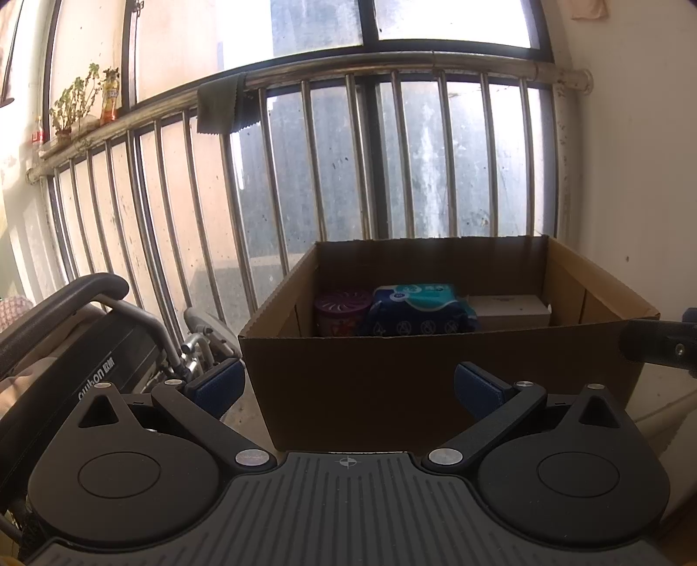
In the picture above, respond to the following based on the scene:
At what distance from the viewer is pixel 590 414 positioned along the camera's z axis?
7.5 cm

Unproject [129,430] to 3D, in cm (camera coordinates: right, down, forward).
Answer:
(-5.6, 3.4, 6.1)

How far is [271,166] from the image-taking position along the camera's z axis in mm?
1578

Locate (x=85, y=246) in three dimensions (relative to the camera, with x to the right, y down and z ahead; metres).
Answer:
(-2.012, -0.322, 1.821)

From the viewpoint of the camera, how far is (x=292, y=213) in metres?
1.668

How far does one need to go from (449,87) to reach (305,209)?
0.965m

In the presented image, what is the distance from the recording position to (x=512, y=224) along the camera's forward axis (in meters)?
1.591

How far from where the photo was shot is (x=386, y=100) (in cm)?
140.9

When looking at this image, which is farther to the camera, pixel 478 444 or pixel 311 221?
pixel 311 221

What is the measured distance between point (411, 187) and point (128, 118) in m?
1.731

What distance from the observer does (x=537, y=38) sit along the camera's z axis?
1.199 meters

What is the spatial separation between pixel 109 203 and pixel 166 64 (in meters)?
1.001

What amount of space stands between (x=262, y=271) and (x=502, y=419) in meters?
1.825

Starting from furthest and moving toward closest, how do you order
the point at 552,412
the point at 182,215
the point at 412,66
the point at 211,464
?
1. the point at 182,215
2. the point at 412,66
3. the point at 552,412
4. the point at 211,464

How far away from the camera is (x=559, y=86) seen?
121.4 centimetres

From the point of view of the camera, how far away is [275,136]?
1525 millimetres

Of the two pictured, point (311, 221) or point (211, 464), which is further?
point (311, 221)
